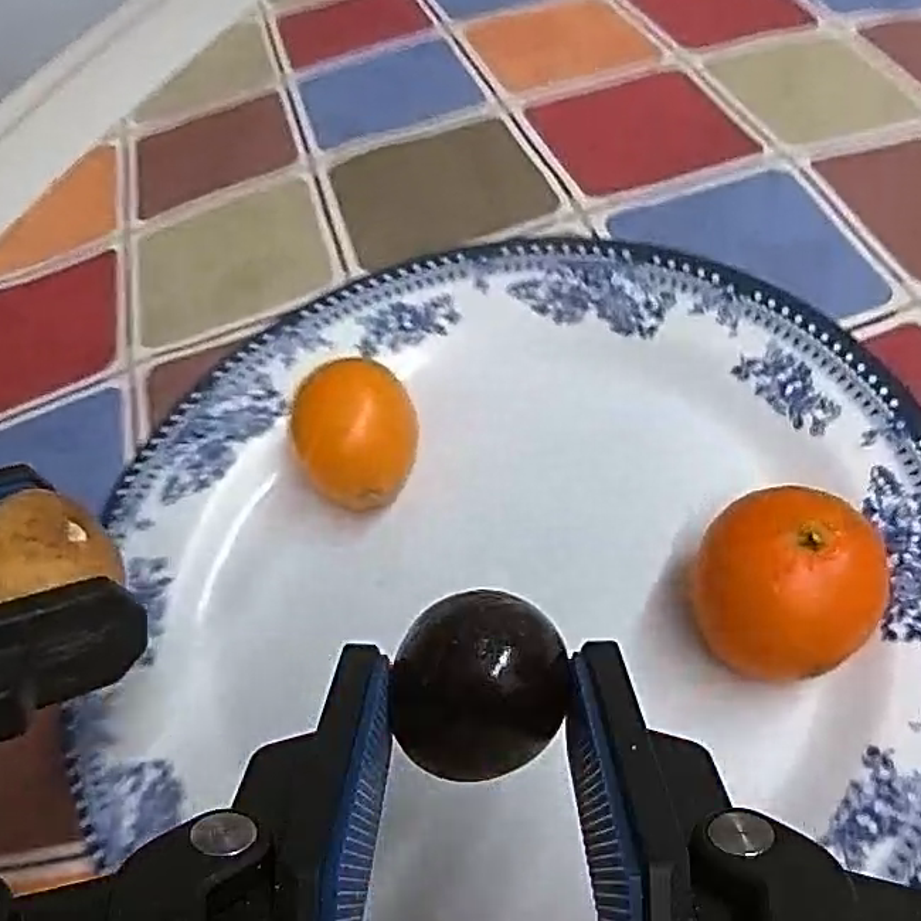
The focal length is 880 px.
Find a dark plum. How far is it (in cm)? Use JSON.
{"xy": [483, 676], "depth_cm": 10.9}
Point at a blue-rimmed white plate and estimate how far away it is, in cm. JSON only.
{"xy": [602, 396], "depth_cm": 22.4}
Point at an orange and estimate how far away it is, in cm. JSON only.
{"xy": [791, 574], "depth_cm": 15.8}
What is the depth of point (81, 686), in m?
0.119
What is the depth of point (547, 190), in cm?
28.3
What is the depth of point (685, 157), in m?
0.283
